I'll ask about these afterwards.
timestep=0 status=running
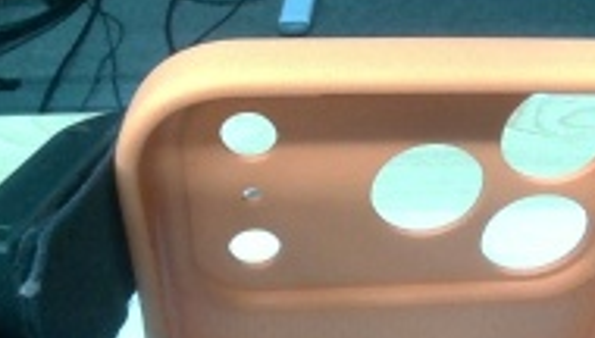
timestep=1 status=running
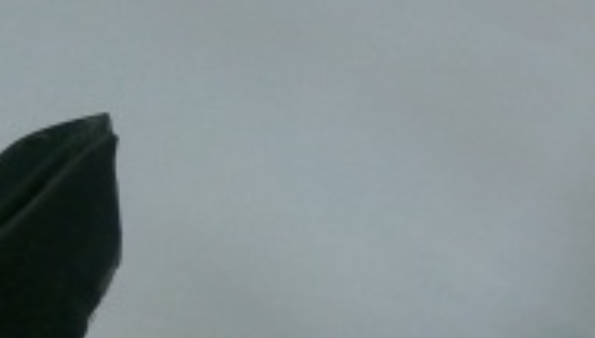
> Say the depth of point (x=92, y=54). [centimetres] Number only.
35.4
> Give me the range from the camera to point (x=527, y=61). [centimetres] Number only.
33.1
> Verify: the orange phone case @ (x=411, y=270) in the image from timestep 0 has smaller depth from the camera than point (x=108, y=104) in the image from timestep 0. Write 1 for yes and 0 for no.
1
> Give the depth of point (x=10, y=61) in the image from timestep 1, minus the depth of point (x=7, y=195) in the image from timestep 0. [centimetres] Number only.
28.1
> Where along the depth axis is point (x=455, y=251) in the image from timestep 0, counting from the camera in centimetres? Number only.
9.4
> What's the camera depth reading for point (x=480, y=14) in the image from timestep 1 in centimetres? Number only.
36.2
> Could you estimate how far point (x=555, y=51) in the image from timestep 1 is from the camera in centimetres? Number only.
33.5
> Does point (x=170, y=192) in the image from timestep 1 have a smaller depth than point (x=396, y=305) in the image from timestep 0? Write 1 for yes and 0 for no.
0
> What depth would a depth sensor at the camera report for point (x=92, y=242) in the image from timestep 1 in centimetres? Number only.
8.4
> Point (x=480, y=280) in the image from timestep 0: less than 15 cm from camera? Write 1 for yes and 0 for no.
1
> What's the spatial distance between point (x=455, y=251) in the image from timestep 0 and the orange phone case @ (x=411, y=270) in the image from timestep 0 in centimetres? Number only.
0.7
